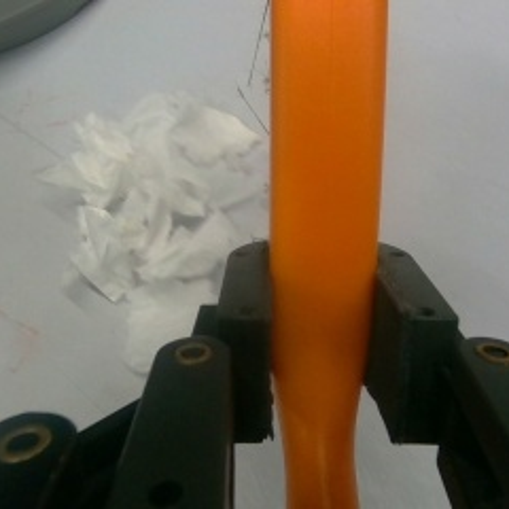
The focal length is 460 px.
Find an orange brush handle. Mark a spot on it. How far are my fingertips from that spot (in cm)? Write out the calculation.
Where the fingertips would meet: at (311, 280), depth ≈ 11.2 cm
Orange brush handle: at (327, 32), depth ≈ 8.2 cm
Forward = object depth − fingertip depth = 8.2 − 11.2 = -3.0 cm
Right of the fingertips ≈ 0.1 cm
Down from the fingertips ≈ -4.6 cm
Total distance = √(forward² + right² + down²) = √((-3.0)² + 0.1² + (-4.6)²) = 5.5 cm
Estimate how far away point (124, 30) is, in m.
0.323
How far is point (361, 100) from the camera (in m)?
0.084
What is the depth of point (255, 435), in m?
0.079
